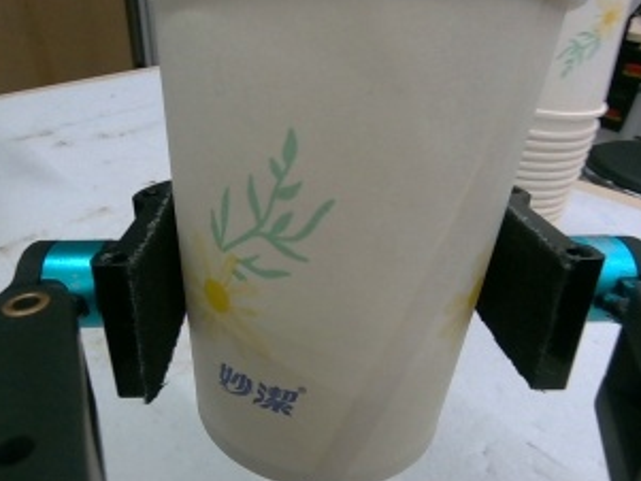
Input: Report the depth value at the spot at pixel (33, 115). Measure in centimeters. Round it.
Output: around 47 cm
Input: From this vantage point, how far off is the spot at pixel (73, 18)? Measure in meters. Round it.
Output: around 1.63 m
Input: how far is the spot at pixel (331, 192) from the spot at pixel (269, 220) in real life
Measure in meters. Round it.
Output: around 0.01 m
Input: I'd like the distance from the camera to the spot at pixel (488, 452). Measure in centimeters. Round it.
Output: around 19 cm
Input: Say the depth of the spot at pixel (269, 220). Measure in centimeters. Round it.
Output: around 6 cm
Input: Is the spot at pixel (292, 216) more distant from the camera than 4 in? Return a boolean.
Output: false
